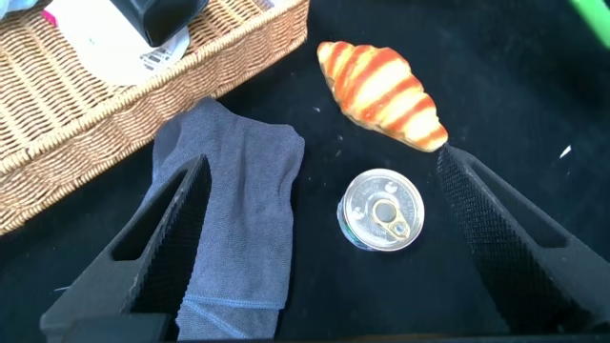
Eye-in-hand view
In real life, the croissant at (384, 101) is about 12.4 centimetres long.
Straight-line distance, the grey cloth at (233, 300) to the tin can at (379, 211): 13.3 centimetres.
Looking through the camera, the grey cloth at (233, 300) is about 23.5 centimetres away.
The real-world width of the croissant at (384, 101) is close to 7.2 centimetres.
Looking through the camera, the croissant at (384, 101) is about 28.1 centimetres away.
